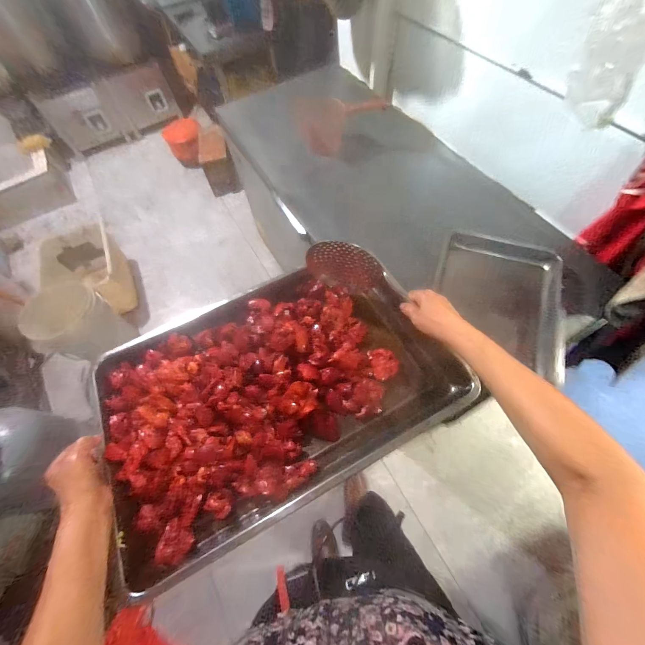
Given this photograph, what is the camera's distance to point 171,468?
47.0 centimetres

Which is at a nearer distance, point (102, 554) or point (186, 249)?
point (102, 554)

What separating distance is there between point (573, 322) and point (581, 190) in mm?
487

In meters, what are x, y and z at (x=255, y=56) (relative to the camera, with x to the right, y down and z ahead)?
(-0.419, -1.657, 1.838)

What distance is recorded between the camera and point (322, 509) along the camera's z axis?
4.258ft

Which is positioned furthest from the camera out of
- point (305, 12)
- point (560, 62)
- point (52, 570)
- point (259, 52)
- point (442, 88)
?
point (259, 52)

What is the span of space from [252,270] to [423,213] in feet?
4.275

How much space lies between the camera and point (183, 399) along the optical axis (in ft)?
1.714

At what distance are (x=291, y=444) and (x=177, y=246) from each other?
1.924 m

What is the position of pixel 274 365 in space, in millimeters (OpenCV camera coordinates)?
(-85, 77, 525)

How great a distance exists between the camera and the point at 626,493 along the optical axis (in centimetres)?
25.8

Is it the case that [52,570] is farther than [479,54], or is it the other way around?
[479,54]

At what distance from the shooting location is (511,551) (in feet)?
3.966

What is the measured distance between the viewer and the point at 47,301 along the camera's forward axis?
4.520 ft

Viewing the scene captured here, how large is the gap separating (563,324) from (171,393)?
2.686 feet

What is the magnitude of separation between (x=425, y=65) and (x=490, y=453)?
1.621 m

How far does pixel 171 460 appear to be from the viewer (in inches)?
18.48

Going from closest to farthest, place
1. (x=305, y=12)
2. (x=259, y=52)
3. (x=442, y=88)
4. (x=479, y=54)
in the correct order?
1. (x=479, y=54)
2. (x=442, y=88)
3. (x=305, y=12)
4. (x=259, y=52)

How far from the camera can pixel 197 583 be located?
46.95 inches

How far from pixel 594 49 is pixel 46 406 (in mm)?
2490

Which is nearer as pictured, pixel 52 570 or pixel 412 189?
pixel 52 570

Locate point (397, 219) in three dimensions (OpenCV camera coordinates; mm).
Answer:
(293, -402, 1148)

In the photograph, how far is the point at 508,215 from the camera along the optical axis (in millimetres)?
945
